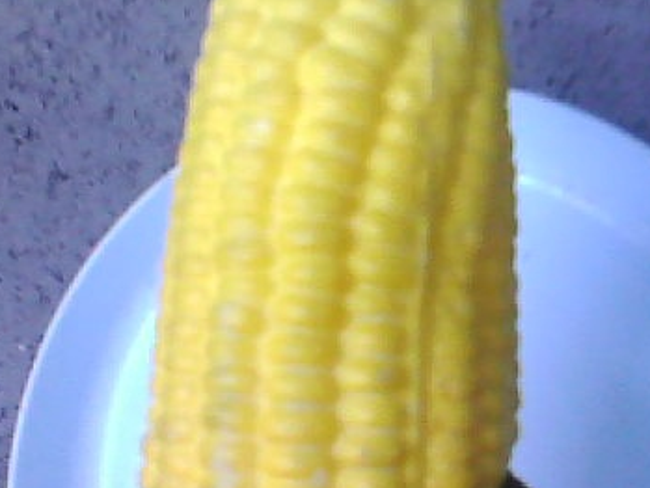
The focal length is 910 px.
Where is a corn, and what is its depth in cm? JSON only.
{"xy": [330, 433], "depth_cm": 9.4}
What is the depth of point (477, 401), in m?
0.103
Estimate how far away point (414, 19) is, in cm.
10.7
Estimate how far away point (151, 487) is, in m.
0.101
